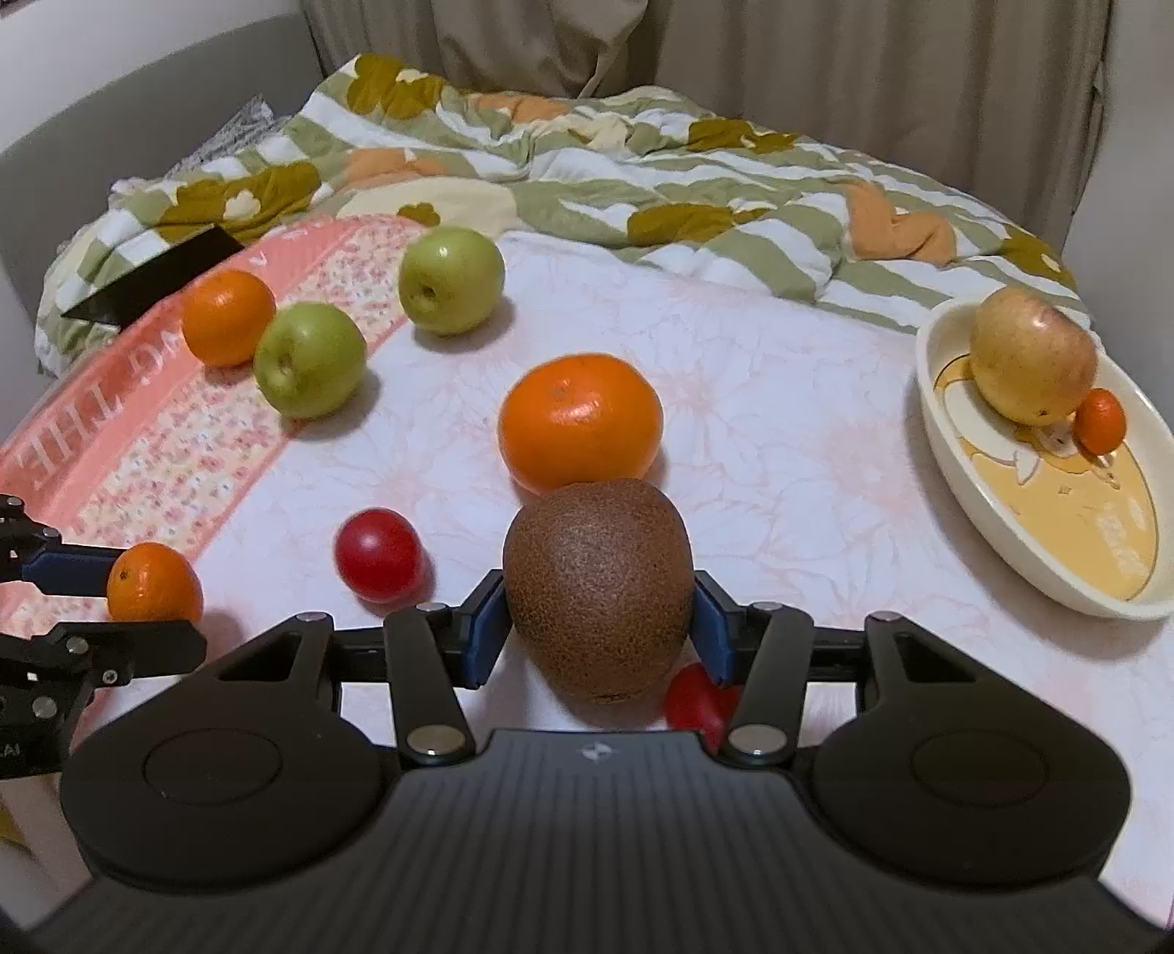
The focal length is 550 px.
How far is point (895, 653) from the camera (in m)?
0.073
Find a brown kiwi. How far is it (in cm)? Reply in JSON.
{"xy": [596, 564], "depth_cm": 12.0}
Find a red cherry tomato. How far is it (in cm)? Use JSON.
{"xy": [381, 561], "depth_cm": 16.5}
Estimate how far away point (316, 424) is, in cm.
23.5
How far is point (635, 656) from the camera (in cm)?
11.7
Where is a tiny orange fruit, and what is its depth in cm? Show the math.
Pixel: (580, 419)
Edge pixels: (498, 433), (661, 407)
Apparent size = sqrt((661 - 498)^2 + (433 - 407)^2) = 165 px
Physical size ≈ 5.8 cm
Distance = focal length * physical size / apparent size = 550 * 5.8 / 165 = 19.3 cm
